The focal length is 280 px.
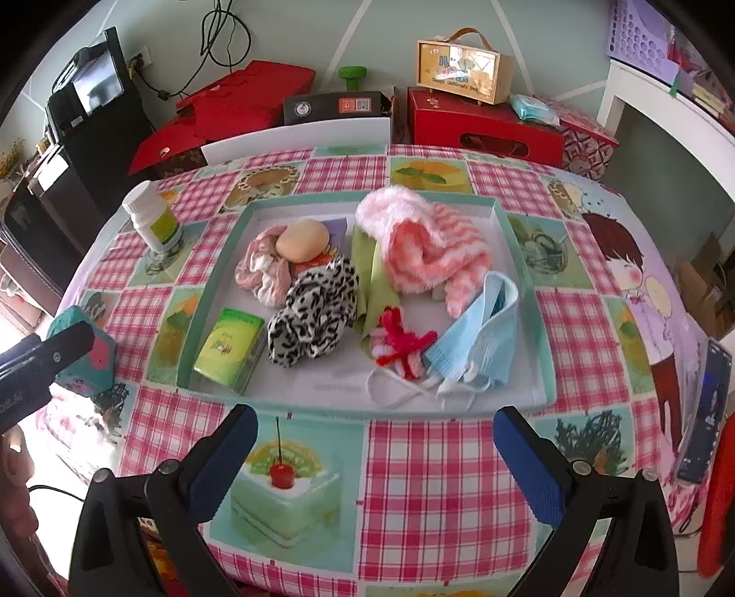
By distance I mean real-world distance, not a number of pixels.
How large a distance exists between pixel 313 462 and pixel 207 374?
0.11 metres

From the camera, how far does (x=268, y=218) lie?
314 mm

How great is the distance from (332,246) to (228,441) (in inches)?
8.06

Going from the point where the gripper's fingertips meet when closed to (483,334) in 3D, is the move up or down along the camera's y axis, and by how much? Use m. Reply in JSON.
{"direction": "up", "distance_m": 0.030}

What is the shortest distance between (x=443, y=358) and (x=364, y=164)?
31.5 cm

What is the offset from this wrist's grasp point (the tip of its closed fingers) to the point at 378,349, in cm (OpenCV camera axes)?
(0.3, -1.8, 7.1)

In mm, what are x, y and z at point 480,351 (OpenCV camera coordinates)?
(71, 18, 175)

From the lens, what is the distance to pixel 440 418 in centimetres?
18.4

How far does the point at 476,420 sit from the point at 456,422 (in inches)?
0.60

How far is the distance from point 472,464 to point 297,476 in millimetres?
125

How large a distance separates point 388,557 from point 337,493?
6.0cm

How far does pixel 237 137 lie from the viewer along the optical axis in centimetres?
43.1

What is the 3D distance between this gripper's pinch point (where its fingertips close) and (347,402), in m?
0.08

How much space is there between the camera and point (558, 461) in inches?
2.53

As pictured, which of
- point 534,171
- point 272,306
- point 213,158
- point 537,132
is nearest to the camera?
point 272,306

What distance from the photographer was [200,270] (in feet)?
0.94

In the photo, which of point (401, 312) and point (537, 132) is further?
point (537, 132)

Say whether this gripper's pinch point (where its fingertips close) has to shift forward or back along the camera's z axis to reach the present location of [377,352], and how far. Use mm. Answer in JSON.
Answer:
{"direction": "forward", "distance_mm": 72}

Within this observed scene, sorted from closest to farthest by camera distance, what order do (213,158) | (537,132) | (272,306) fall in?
(272,306)
(537,132)
(213,158)

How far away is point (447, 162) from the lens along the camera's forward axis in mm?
367

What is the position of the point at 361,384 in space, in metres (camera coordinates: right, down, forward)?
(-0.008, 0.046, 0.209)

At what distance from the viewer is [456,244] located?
0.696 feet

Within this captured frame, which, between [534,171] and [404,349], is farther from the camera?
[534,171]

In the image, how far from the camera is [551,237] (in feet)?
0.94

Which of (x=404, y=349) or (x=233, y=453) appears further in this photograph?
(x=404, y=349)

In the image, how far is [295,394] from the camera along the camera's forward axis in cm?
20.8

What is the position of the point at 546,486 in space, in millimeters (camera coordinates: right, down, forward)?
(51, 47, 60)
